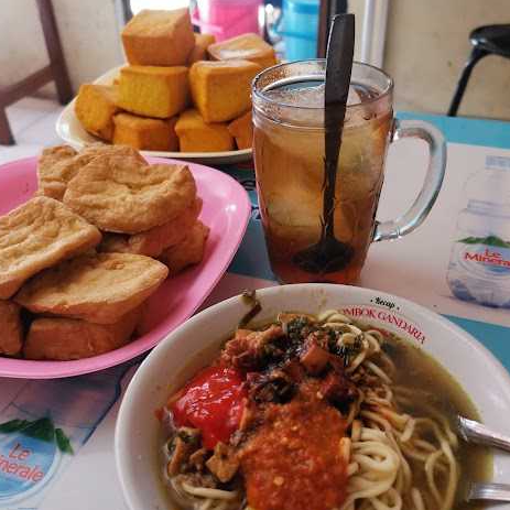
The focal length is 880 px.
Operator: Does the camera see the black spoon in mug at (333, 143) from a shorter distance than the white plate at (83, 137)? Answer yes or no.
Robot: Yes.
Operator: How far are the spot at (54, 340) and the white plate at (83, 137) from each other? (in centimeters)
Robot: Around 29.9 cm.
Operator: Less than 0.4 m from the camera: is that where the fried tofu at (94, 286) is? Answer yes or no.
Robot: No.
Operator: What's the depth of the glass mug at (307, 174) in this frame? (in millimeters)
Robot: Around 534 mm.
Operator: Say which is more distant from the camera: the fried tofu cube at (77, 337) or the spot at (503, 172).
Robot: The spot at (503, 172).
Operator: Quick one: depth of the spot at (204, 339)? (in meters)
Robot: Around 0.478 m.
